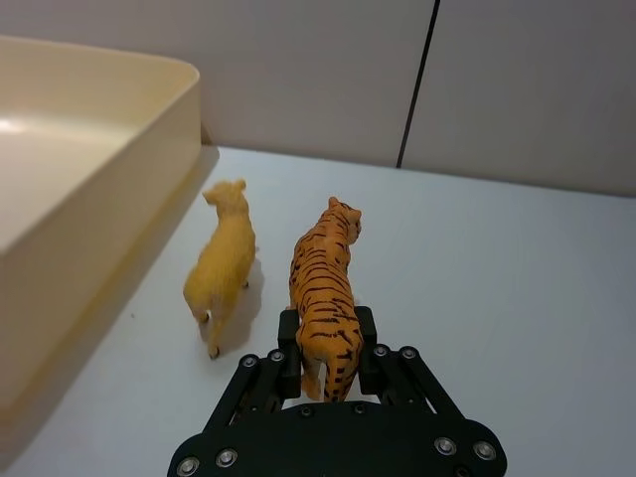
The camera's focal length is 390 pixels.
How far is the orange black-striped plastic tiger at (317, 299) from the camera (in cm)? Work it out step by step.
Real size ~ 2.6 cm
Edges: (290, 300), (353, 299)
Size in the image = sqrt((353 - 290)**2 + (300 - 299)**2) = 63 px
Depth = focal length * real size / size in the image = 390 * 2.6 / 63 = 16.1 cm
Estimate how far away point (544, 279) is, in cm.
28.6
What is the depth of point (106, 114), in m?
0.377
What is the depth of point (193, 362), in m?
0.212
